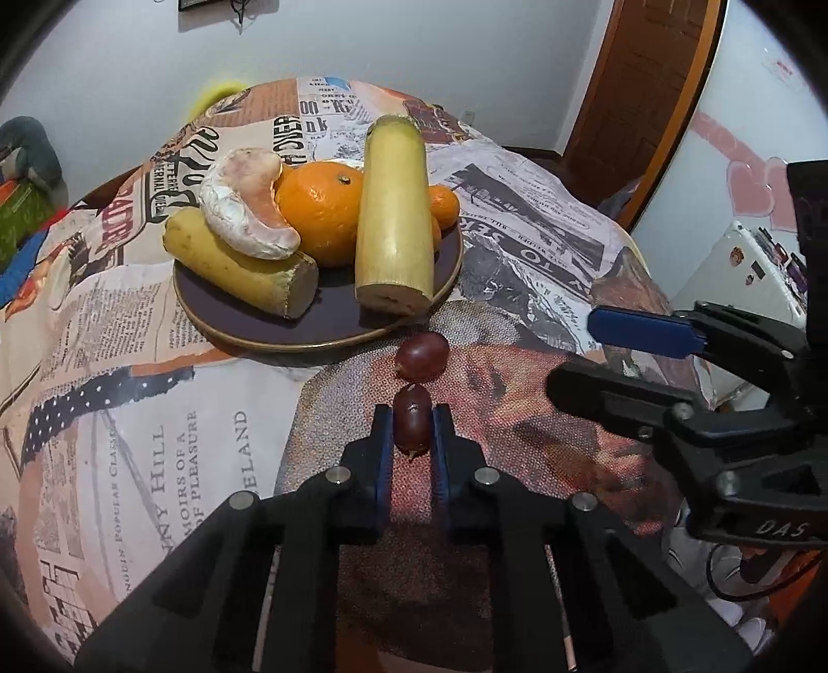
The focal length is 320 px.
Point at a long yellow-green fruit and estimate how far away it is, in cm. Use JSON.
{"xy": [395, 246], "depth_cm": 13.2}
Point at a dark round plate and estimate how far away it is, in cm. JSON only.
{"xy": [335, 321], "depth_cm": 16.1}
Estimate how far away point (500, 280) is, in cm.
19.7
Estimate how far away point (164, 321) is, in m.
0.143
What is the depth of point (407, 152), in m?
0.147
